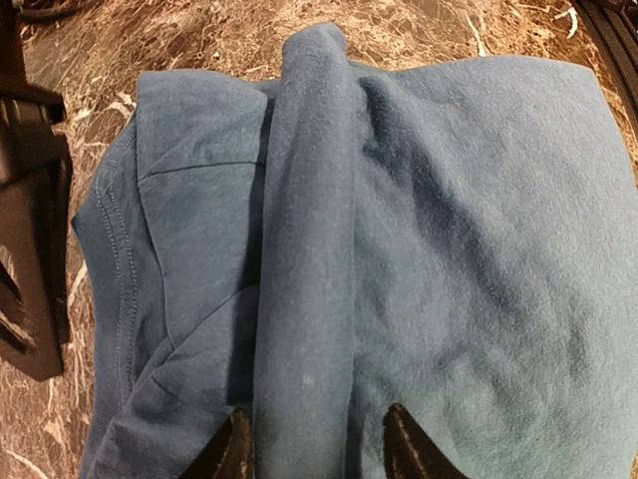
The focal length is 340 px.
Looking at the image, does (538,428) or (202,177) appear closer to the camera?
(538,428)

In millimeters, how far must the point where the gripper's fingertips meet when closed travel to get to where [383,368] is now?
30

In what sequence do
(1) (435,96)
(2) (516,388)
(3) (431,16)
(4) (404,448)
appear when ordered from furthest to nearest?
(3) (431,16)
(1) (435,96)
(2) (516,388)
(4) (404,448)

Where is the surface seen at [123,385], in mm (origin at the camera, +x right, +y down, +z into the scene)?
(-85, 66, 130)

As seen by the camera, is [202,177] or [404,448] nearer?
[404,448]

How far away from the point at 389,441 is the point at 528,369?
0.170 ft

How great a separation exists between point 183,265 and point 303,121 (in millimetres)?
76

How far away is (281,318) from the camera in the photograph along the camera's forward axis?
0.104 metres

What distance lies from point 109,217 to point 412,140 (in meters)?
0.145

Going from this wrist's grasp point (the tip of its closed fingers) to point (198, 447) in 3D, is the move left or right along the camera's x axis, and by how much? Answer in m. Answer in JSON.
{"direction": "left", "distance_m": 0.045}

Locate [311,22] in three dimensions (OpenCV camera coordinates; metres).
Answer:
(0.001, -0.138, 0.187)

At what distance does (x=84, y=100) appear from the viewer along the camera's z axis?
18.9 centimetres

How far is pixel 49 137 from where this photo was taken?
8.0 centimetres

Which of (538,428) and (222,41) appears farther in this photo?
(222,41)

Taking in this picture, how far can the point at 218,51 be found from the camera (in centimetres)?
18.6

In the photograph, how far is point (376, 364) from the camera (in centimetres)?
11.0

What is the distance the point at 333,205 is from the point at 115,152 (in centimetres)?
12.3

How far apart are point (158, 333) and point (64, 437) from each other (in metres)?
0.097

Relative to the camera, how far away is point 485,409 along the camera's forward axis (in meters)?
0.093

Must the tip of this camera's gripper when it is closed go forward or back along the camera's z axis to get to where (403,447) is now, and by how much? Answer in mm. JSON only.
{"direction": "back", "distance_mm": 21}

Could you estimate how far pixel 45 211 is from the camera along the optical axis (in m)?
0.075

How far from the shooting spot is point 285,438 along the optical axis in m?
0.091

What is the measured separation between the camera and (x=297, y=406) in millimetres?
94

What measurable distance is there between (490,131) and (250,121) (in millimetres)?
102

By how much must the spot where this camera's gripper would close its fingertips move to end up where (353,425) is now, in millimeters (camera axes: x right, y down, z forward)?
(12, 10, 13)

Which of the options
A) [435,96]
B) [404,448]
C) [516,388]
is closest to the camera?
[404,448]

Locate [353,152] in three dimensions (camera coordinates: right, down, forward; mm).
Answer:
(16, -33, 123)
